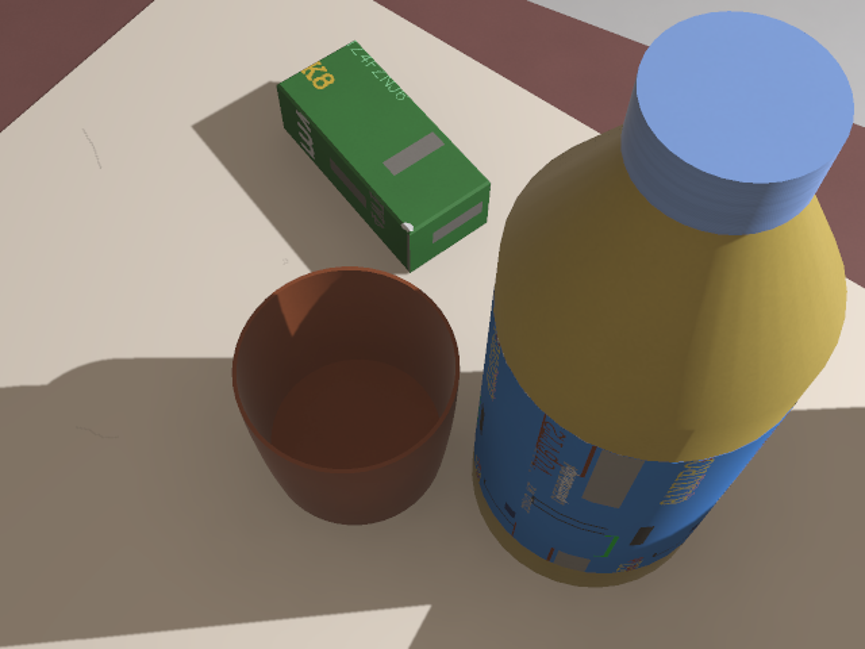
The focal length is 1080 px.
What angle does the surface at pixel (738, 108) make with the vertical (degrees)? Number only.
90
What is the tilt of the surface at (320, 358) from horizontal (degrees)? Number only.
84
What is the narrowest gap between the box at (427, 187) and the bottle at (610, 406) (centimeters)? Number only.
4.7
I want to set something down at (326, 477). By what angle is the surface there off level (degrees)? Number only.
89
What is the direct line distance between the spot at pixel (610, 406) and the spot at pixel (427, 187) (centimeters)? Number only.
14.0
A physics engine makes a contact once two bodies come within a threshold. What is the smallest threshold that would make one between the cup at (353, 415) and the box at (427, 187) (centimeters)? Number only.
2.8
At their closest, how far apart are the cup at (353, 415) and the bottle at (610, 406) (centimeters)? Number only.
0.5
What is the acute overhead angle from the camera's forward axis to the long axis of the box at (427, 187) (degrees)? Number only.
39
